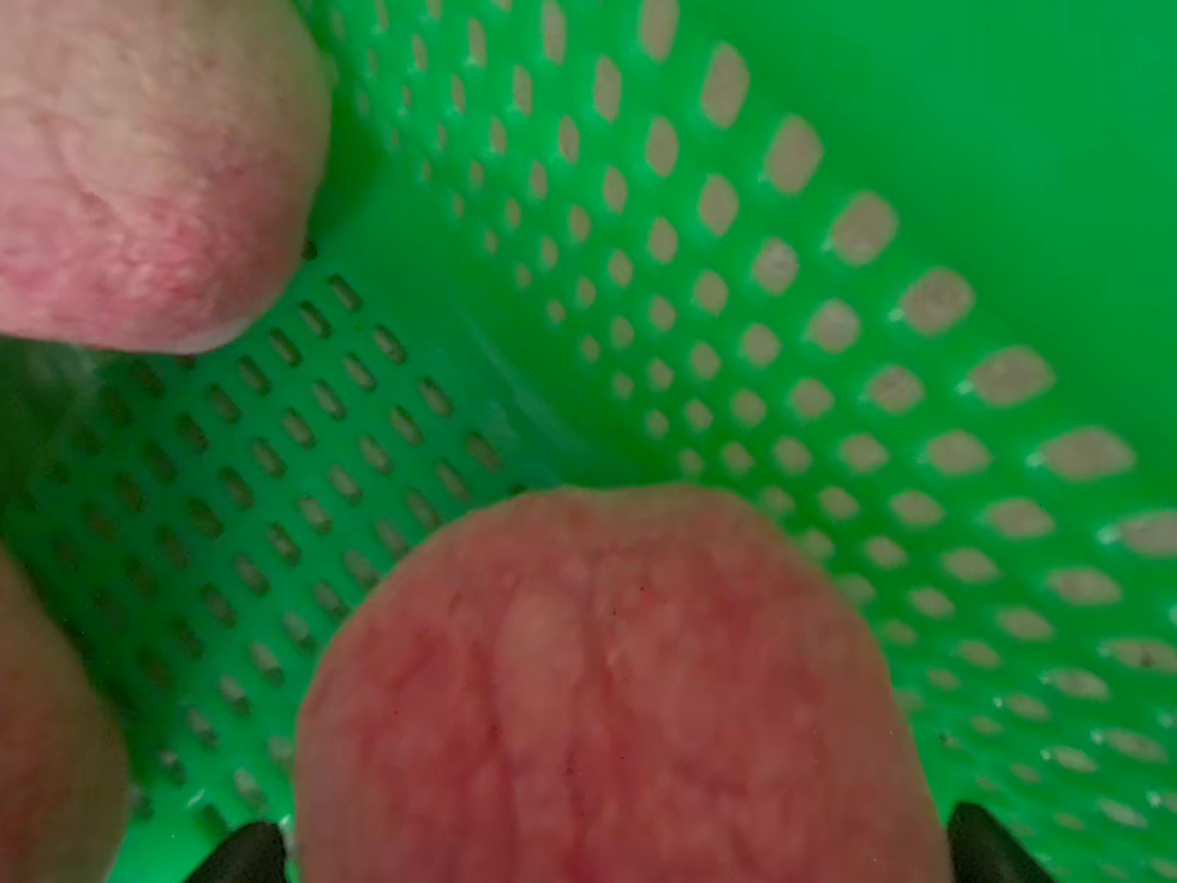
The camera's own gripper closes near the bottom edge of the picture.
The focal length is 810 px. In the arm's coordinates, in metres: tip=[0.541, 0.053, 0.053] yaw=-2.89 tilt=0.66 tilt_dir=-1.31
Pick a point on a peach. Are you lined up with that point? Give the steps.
Peach: at (619, 773)
Spot straight below the gripper: (600, 868)
Error right in the image ≈ 0.001 m
Error up in the image ≈ 0.015 m
Image right, in the arm's axes = (cos(yaw), sin(yaw)) = (cos(-2.89), sin(-2.89)) = (-0.969, -0.249)
Image up, in the arm's axes = (-sin(yaw), cos(yaw)) = (0.249, -0.969)
Move = error right * image right + error up * image up = 0.001 * (-0.969, -0.249) + 0.015 * (0.249, -0.969) = (0.003, -0.015) m
Target = tip + move = (0.541, 0.053) + (0.003, -0.015) = (0.544, 0.038) m
Distance to move = sqrt(0.003^2 + (-0.015)^2) = 0.015 m
Lined up (within 0.02 m)? 0.015 < 0.02, so yes
